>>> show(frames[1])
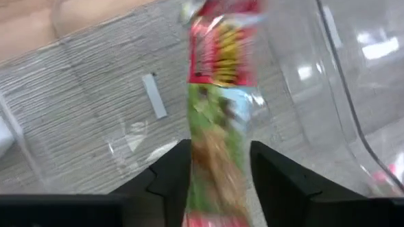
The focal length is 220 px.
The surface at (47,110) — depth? 186mm
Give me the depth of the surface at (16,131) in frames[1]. 184mm
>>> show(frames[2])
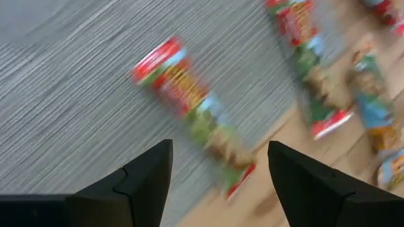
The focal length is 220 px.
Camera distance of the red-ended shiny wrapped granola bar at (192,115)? 155mm
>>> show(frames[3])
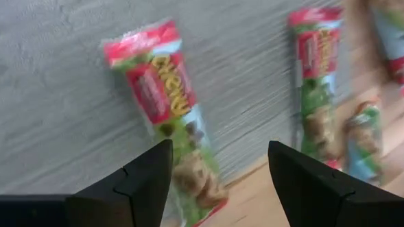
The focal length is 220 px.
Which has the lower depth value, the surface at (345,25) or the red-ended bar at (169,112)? the red-ended bar at (169,112)
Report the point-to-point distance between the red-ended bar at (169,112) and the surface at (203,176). 43mm
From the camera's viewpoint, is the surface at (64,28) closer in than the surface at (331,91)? yep
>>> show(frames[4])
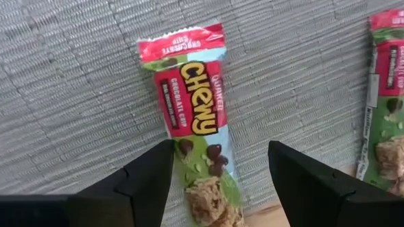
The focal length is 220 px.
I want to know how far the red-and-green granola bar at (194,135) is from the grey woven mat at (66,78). 64mm
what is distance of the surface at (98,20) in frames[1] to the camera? 185mm
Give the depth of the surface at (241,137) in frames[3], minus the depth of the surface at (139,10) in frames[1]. -30mm
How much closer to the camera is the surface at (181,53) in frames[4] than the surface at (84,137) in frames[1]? 102mm
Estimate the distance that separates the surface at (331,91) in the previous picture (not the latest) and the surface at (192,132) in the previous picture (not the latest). 109mm
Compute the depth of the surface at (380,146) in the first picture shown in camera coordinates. 234mm
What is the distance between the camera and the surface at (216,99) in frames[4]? 95mm
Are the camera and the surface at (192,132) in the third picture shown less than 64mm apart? nope
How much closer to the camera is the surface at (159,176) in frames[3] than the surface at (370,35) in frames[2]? 142mm
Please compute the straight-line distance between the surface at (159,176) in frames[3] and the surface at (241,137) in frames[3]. 86mm
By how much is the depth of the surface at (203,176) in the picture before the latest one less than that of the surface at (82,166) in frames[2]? 28mm
